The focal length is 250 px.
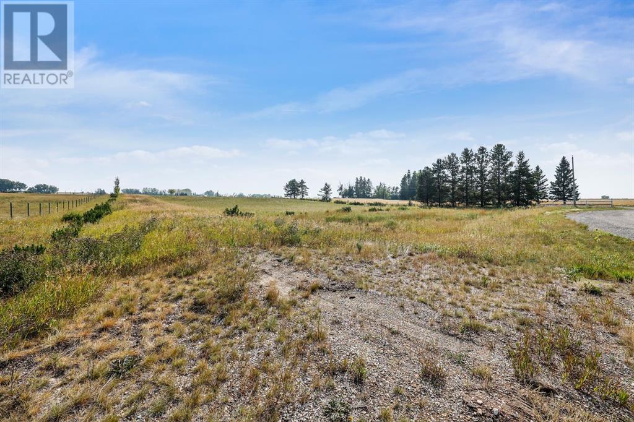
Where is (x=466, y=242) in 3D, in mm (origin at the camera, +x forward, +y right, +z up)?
(13766, 8365, -1749)

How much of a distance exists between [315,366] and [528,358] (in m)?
3.87

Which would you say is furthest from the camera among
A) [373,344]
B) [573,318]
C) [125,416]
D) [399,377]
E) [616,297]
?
[616,297]

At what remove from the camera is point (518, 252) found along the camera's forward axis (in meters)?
11.5

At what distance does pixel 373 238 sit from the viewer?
15250mm

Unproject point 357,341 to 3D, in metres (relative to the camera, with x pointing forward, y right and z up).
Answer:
(5.13, 0.85, -2.73)

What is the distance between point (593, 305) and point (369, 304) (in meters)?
5.88

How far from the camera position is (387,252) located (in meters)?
12.2

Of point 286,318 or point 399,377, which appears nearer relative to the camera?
point 399,377

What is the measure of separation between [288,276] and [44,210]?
47790 millimetres

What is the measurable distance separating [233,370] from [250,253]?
24.6 feet

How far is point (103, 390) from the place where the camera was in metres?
3.70

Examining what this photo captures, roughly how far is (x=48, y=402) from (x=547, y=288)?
11.9 metres

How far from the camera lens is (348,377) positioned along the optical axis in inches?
164

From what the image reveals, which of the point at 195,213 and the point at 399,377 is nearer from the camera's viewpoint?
the point at 399,377

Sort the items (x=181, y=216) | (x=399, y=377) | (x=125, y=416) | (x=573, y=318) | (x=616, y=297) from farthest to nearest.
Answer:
1. (x=181, y=216)
2. (x=616, y=297)
3. (x=573, y=318)
4. (x=399, y=377)
5. (x=125, y=416)

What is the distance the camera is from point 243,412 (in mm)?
3459

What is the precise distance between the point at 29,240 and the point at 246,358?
15.6m

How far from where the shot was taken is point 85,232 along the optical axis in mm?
13195

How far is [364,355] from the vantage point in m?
4.70

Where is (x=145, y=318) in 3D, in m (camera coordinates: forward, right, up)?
(5.73, -3.98, -2.51)

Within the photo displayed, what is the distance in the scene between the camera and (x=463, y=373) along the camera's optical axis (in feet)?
13.8

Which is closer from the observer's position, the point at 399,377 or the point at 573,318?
the point at 399,377
